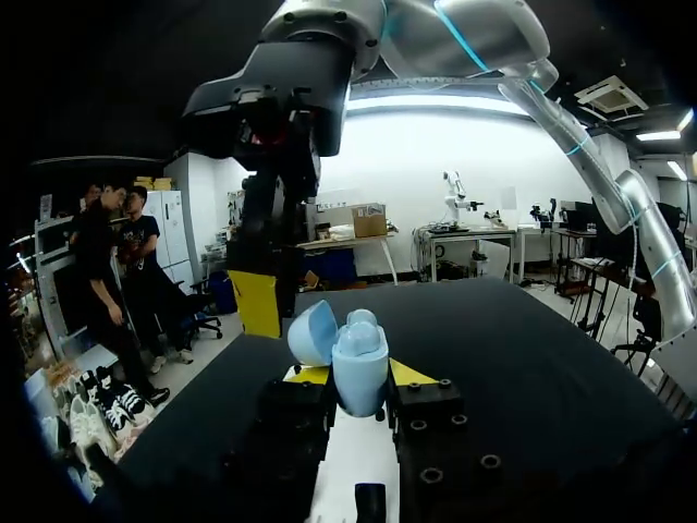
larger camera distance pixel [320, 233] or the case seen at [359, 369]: pixel [320, 233]
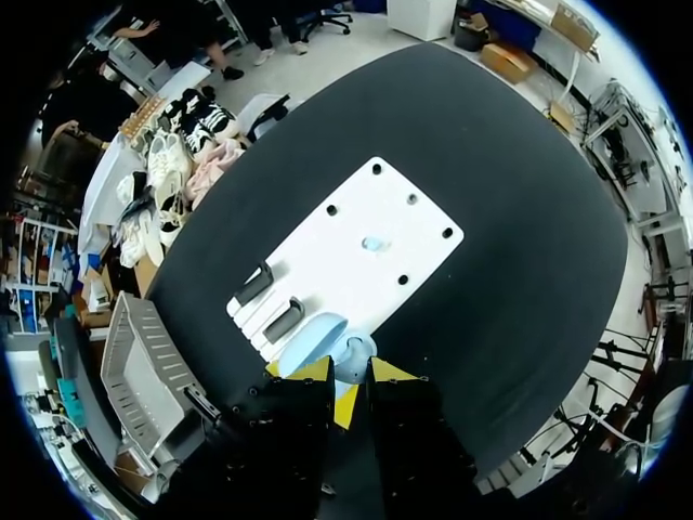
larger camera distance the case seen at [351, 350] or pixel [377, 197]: pixel [377, 197]
